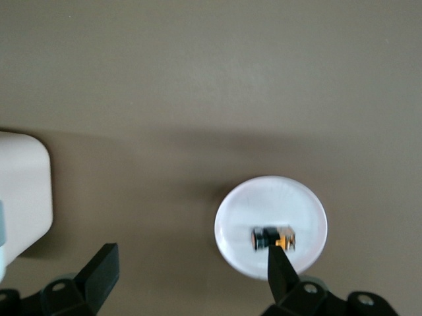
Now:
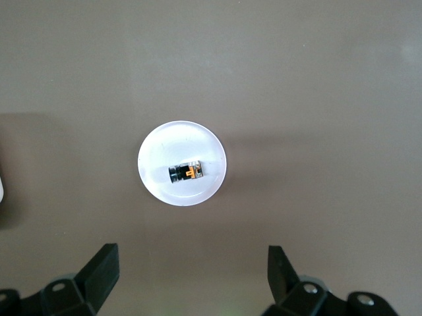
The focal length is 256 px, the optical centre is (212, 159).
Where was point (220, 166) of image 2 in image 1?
[314, 237]
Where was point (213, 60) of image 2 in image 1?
[335, 109]
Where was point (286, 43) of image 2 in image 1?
out of view
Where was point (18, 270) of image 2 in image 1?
hidden
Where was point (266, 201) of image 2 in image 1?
[362, 288]
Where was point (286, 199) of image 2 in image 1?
[389, 291]
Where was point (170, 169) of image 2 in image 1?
[255, 233]
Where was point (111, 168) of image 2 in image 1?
[180, 216]
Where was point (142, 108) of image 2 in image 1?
[232, 152]
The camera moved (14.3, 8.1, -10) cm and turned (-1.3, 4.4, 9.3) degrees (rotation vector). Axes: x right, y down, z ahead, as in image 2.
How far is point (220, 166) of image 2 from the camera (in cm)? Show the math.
Same point in image 1: (314, 237)
Lens distortion: small
With the camera's turn undone = (314, 237) rotated by (1.3, -4.4, -9.3) degrees = (302, 213)
Disparity in x = 302 - 220 = 82 px
Pixels from centre = 302 - 212 = 90 px
Depth = (focal length * move right - pixels from centre * move ahead) / disparity = (256 * 14.3 - 90 * (-10)) / 82 = (3660.8 - (-900)) / 82 = 4560.8 / 82 = 55.6 cm
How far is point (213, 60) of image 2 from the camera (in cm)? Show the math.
Same point in image 1: (335, 109)
Lens distortion: small
With the camera's turn undone = (335, 109) rotated by (1.3, -4.4, -9.3) degrees = (303, 87)
Disparity in x = 303 - 213 = 90 px
Pixels from centre = 303 - 212 = 91 px
Depth = (focal length * move right - pixels from centre * move ahead) / disparity = (256 * 14.3 - 91 * (-10)) / 90 = (3660.8 - (-910)) / 90 = 4570.8 / 90 = 50.8 cm
